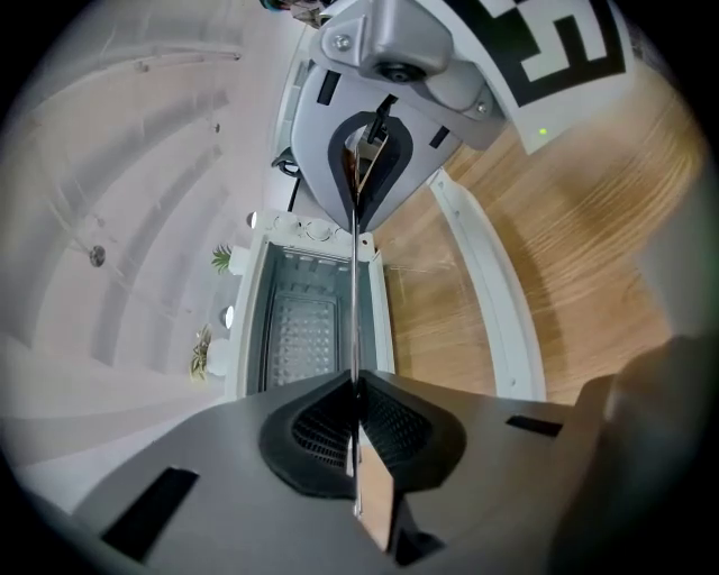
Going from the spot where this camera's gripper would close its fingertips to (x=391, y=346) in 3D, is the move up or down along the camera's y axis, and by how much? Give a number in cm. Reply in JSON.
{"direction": "down", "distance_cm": 4.3}

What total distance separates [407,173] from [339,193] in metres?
0.041

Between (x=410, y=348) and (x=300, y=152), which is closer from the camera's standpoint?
(x=300, y=152)

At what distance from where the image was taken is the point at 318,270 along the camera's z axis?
1.127 feet

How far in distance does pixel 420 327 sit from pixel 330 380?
0.183 metres

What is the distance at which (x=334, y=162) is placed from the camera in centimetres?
7.8

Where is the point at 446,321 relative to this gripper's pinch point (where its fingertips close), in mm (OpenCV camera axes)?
(109, -12, 93)

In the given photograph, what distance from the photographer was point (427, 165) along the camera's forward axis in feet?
0.251

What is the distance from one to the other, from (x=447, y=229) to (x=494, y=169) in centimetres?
11.9

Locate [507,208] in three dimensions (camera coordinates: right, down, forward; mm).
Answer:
(185, -100, 156)

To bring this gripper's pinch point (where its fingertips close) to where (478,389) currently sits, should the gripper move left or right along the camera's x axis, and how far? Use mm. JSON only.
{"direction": "right", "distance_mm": 119}

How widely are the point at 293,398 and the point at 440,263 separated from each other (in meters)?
0.249

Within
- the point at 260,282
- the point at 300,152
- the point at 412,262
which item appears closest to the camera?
the point at 300,152

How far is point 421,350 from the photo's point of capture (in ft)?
0.734

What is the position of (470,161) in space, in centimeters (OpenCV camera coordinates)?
(19.6, -22.2, 21.8)

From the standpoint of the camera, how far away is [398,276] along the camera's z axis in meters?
0.327

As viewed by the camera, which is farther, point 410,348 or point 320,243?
point 320,243

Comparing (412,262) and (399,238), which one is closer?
(412,262)

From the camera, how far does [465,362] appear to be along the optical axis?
163 millimetres

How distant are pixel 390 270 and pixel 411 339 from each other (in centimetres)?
16.3

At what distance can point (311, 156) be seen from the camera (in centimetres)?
7.4

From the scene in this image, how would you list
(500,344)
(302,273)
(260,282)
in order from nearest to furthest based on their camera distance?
(500,344) → (260,282) → (302,273)

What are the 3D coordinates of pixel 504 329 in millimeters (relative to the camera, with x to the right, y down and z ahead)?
(137, 37, 125)

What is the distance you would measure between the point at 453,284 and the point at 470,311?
46 mm

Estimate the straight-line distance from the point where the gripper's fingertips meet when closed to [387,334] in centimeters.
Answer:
18.6

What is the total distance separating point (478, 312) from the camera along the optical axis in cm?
16.8

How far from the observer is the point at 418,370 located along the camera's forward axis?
0.217 metres
